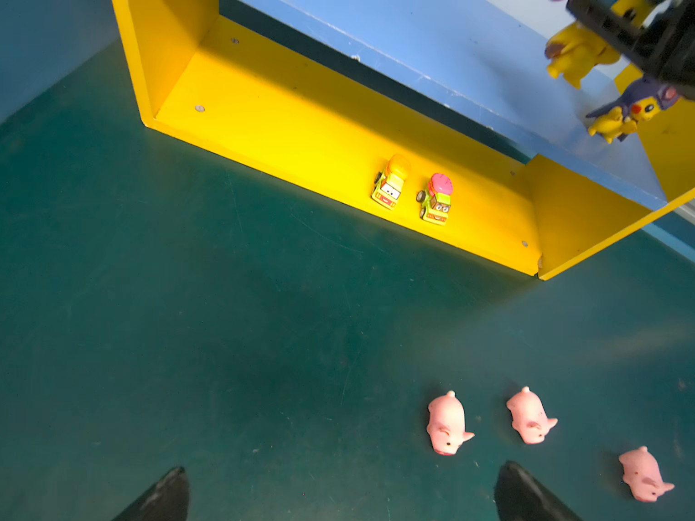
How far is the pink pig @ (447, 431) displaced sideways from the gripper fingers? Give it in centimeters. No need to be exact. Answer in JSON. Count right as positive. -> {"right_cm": 9}
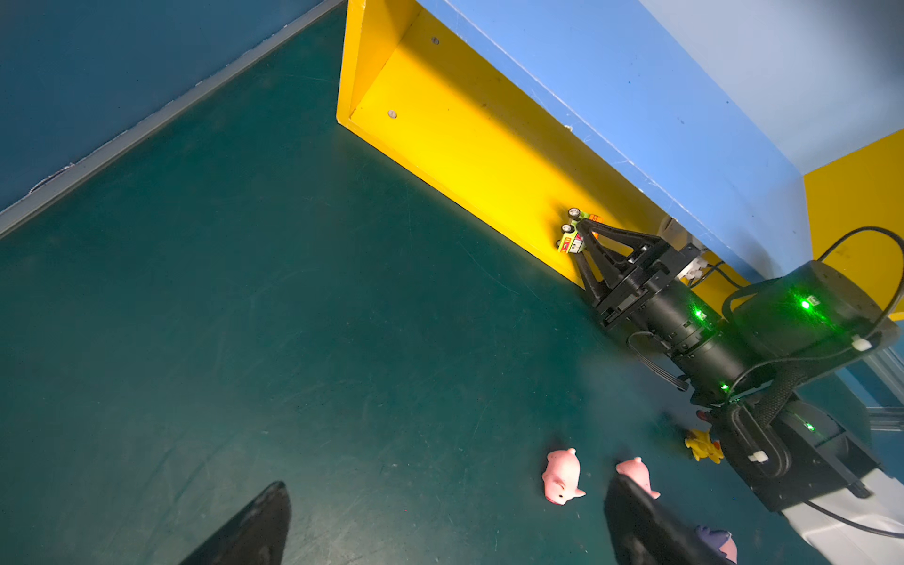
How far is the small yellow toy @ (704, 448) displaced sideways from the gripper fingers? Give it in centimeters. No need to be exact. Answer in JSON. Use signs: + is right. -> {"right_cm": 31}
